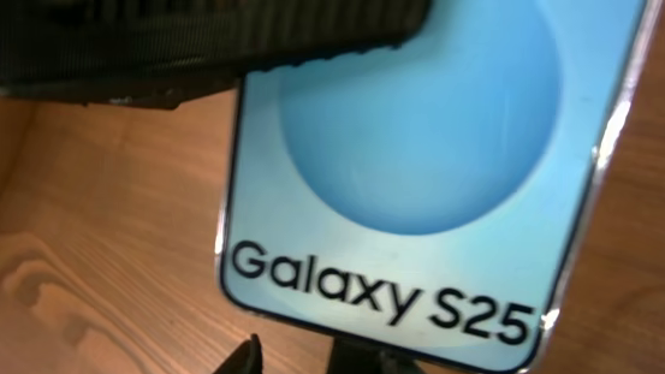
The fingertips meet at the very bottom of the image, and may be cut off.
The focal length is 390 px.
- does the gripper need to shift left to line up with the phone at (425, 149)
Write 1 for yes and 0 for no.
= 0
